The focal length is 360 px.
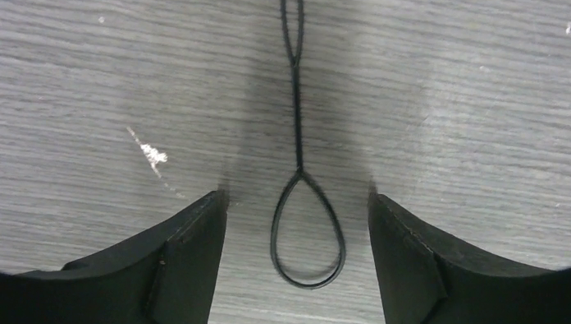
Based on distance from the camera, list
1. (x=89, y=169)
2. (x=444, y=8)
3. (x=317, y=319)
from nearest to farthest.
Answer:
(x=444, y=8), (x=89, y=169), (x=317, y=319)

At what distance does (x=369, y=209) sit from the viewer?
0.149 meters

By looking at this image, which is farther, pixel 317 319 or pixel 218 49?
pixel 317 319

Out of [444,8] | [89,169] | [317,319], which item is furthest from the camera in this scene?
[317,319]

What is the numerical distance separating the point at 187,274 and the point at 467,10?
0.130 m

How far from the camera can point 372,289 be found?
0.165 m

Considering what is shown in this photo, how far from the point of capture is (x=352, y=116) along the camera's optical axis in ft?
0.455

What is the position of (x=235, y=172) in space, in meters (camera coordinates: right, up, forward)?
(-0.020, -0.004, 0.148)

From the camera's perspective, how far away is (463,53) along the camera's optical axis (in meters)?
0.129

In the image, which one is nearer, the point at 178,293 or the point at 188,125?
the point at 178,293

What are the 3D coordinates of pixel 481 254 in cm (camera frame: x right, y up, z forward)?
(4.8, -2.2, 8.4)

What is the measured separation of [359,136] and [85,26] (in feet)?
0.362

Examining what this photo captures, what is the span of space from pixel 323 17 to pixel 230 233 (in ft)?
0.317

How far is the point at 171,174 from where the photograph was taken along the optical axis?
0.150m

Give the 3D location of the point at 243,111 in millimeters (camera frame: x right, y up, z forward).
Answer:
(-16, 20, 140)

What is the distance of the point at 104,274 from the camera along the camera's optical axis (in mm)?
69

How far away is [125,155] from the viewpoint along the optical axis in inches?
5.81

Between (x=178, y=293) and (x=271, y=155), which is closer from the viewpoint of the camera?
(x=178, y=293)

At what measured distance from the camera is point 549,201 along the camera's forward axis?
0.484 ft

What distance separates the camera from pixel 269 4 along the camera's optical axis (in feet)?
0.416

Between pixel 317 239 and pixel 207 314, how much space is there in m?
0.056

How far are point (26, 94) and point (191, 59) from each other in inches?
2.62

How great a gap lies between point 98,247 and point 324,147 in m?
0.111
